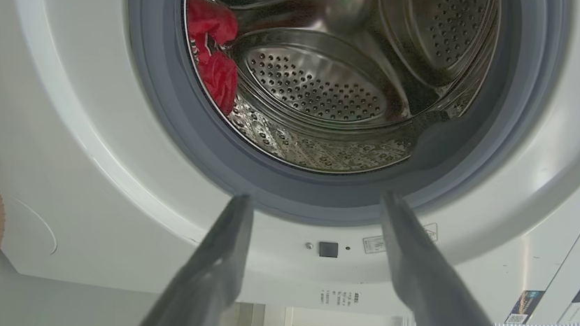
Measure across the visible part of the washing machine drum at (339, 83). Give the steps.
Actual span ≈ 34.6 cm
Edge pixels: (143, 83), (550, 83)
Span in the image = 550 - 143 = 407 px
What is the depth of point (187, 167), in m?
0.362
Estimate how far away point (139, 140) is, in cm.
34.7
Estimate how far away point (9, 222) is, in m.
0.419
